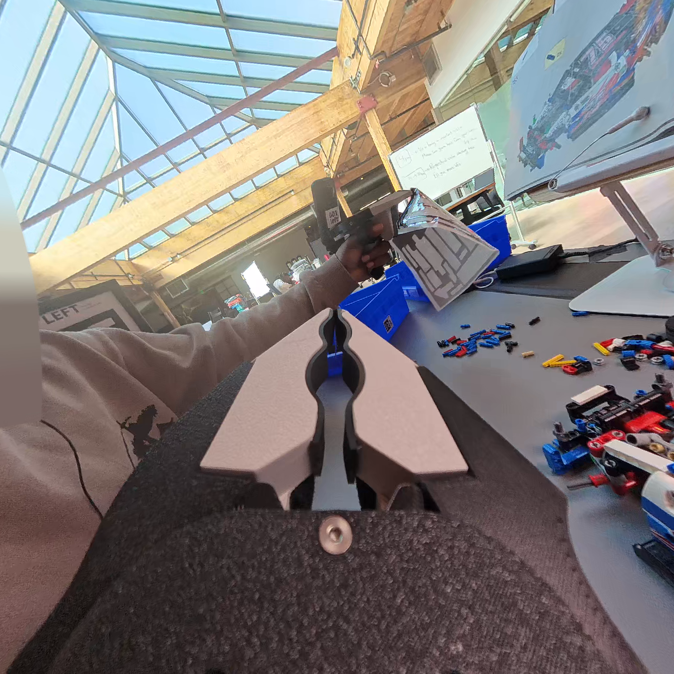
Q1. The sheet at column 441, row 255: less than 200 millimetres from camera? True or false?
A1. false

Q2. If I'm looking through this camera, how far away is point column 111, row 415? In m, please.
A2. 0.346 metres

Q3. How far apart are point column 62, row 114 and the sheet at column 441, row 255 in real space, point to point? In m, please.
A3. 6.987 metres

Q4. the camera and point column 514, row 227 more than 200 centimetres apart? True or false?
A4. true

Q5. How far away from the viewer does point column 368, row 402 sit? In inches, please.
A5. 3.2 inches

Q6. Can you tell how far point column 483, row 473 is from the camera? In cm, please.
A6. 6.3 centimetres

